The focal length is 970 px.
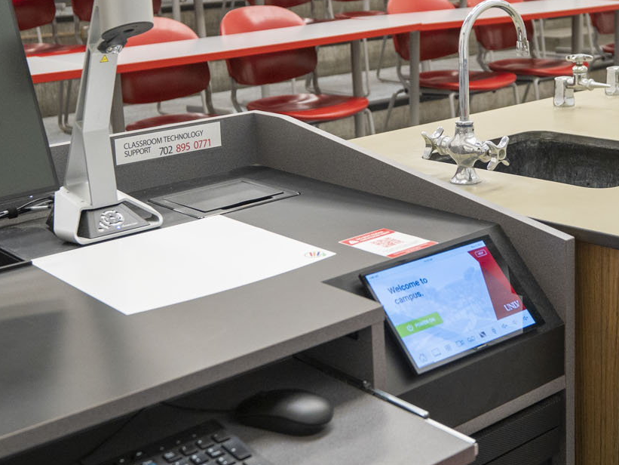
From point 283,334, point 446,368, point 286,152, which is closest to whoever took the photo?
point 283,334

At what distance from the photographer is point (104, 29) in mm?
1184

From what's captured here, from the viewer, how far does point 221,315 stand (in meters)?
1.03

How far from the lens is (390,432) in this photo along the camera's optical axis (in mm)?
973

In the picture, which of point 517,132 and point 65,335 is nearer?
point 65,335

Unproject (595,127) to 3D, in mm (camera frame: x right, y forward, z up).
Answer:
(560, 1872, 206)

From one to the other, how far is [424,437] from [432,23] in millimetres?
2736

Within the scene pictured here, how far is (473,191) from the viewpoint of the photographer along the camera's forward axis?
1.49 m

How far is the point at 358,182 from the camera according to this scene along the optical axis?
1.54m

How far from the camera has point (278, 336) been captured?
965 millimetres

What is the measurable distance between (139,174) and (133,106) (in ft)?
11.2

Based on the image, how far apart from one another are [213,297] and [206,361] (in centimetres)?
18

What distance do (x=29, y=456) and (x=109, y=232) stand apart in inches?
14.5

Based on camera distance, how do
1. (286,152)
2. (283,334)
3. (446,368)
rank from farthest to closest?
(286,152) > (446,368) > (283,334)

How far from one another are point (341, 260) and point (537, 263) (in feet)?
0.95

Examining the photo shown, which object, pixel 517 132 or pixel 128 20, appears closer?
pixel 128 20

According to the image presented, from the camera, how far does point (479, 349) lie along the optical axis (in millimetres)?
1209

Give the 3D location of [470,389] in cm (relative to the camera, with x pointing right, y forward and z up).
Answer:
(19, 119, -19)

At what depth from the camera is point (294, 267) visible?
118 cm

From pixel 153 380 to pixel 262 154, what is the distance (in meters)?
0.89

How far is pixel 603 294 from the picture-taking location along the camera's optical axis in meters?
1.28

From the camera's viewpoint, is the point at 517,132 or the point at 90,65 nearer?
the point at 90,65

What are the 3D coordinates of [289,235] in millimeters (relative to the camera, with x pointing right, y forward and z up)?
(-27, 1320, -3)
